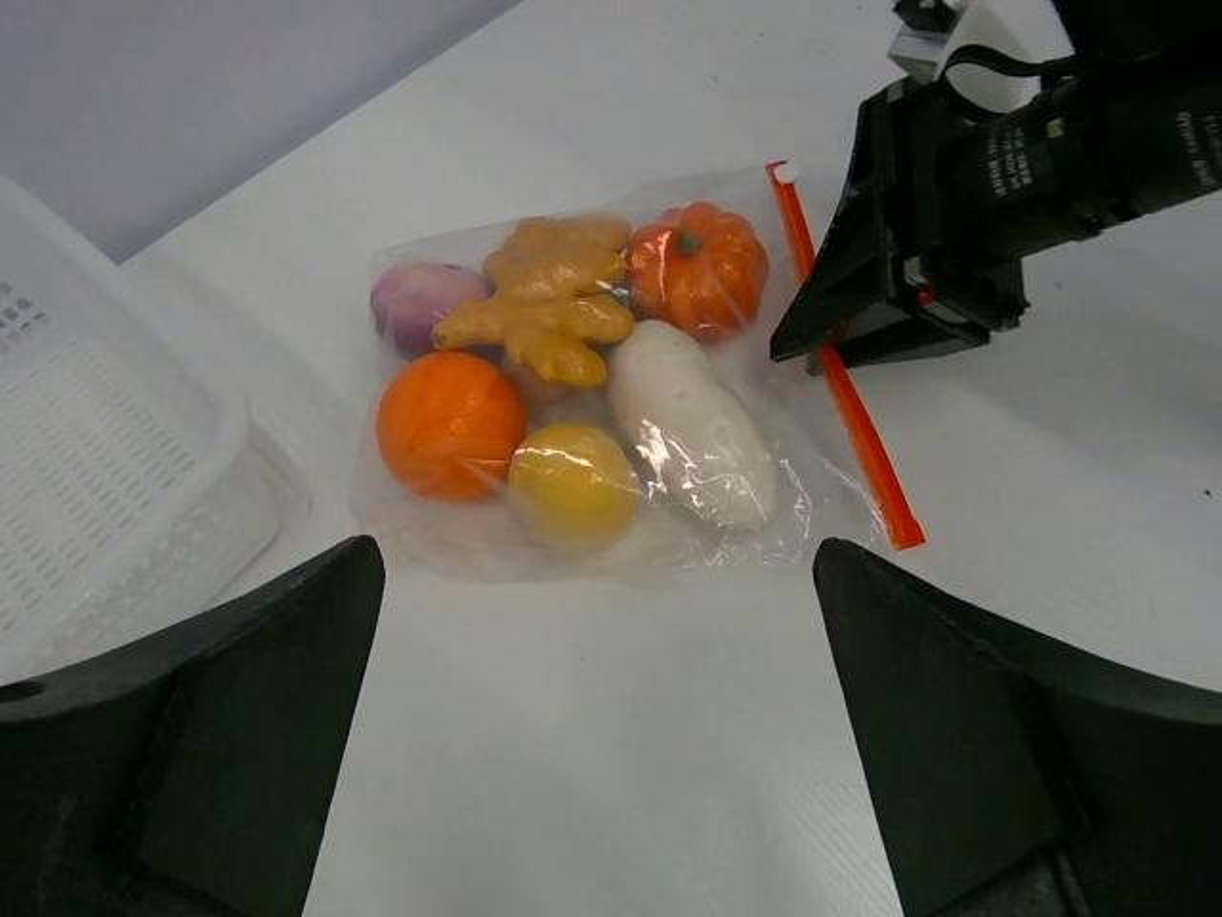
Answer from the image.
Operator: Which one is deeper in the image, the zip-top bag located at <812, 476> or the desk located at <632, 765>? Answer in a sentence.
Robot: Of the desk located at <632, 765> and the zip-top bag located at <812, 476>, the one sitting further away is the zip-top bag.
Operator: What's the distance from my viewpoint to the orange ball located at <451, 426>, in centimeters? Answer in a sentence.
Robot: The z-distance from the camera to the orange ball located at <451, 426> is 35.1 centimeters.
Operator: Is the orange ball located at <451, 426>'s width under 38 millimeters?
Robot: no
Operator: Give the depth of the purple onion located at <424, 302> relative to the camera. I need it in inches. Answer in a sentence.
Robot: From the viewpoint of this photo, the purple onion located at <424, 302> is 15.7 inches away.
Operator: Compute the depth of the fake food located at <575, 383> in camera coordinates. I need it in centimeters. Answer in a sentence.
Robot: Along the camera's viewing axis, the fake food located at <575, 383> is 36.2 centimeters out.
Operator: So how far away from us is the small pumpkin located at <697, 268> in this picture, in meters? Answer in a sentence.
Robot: Relative to the camera, the small pumpkin located at <697, 268> sits at a depth of 0.400 meters.
